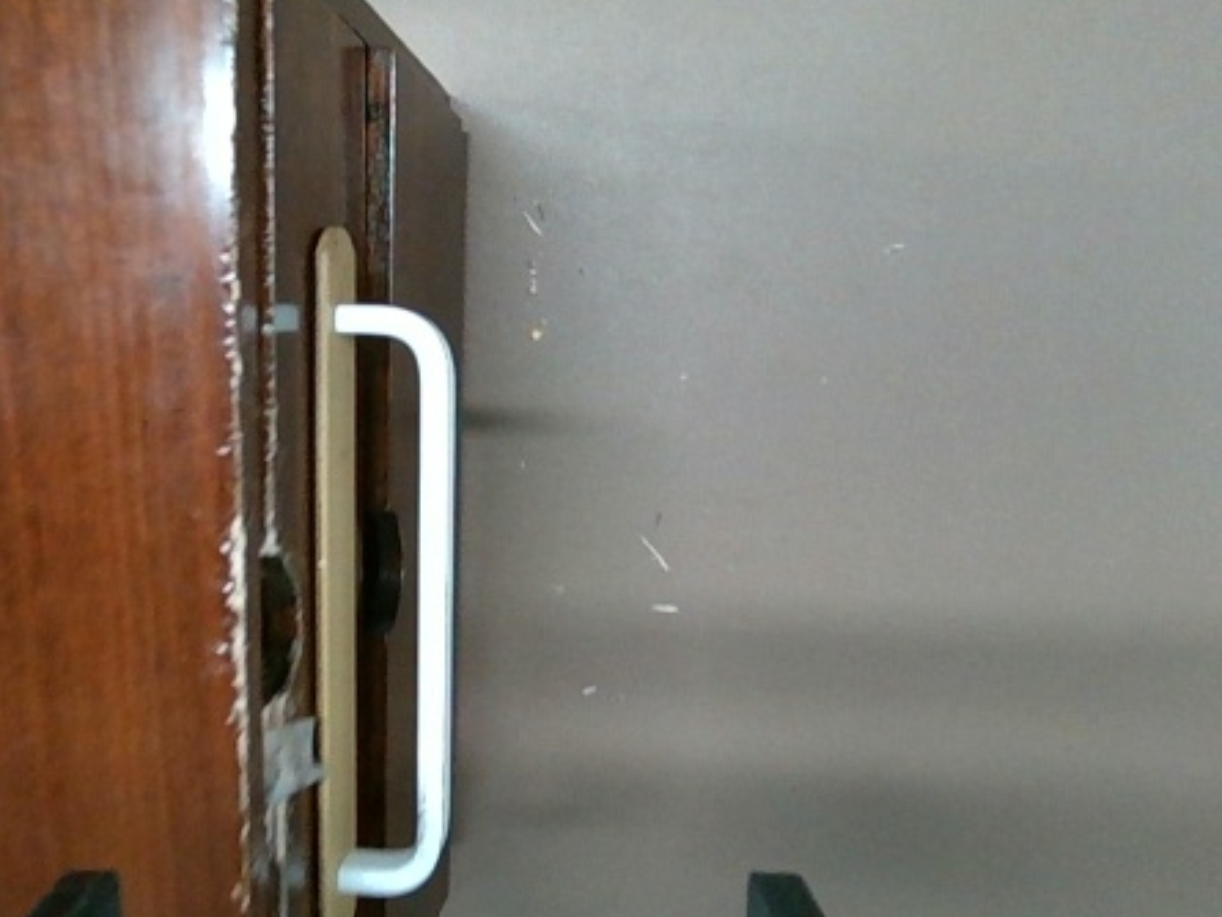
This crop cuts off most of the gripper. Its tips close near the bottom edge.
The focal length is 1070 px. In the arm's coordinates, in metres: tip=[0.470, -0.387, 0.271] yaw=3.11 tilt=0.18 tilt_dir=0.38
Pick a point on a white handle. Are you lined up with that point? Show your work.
White handle: pixel (374, 871)
Spot straight below the gripper: (591, 539)
Gap right in the picture ~ -0.047 m
Gap up in the picture ~ -0.062 m
Picture right, in the arm's axes = (cos(yaw), sin(yaw)) = (cos(3.11), sin(3.11)) = (-1.000, 0.032)
Picture up, in the arm's axes = (-sin(yaw), cos(yaw)) = (-0.032, -1.000)
Move = gap right * picture right + gap up * picture up = -0.047 * (-1.000, 0.032) + (-0.062) * (-0.032, -1.000) = (0.049, 0.060) m
Goal = tip + move = (0.470, -0.387) + (0.049, 0.060) = (0.519, -0.327) m
Distance to move = sqrt(0.049**2 + 0.060**2) = 0.077 m
Lined up (within 0.02 m)? 0.077 >= 0.02, so no
